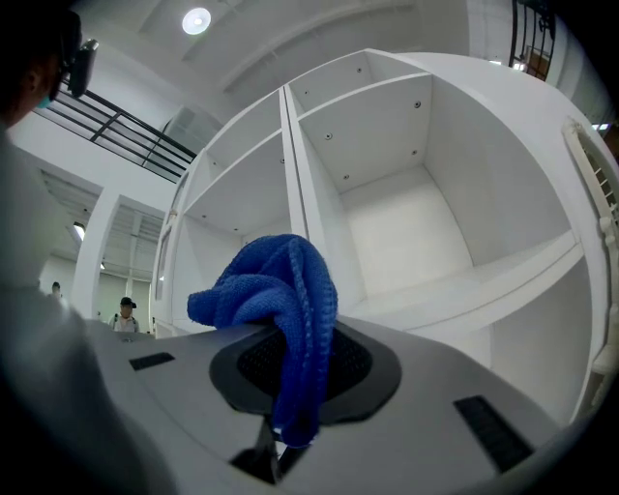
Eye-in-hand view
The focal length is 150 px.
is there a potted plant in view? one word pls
No
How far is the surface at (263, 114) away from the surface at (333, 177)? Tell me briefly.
Going straight from the surface at (263, 114) to the surface at (333, 177) covers 37.5 cm.
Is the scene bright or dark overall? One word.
Bright
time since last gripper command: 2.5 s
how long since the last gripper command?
2.5 s
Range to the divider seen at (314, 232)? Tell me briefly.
Relative to the camera, the divider seen at (314, 232) sits at a depth of 13.2 cm.
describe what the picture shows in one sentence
A fisheye view from a gripper shows a blue cloth in front of an empty white shelving unit, with people at the left side of a bright room.
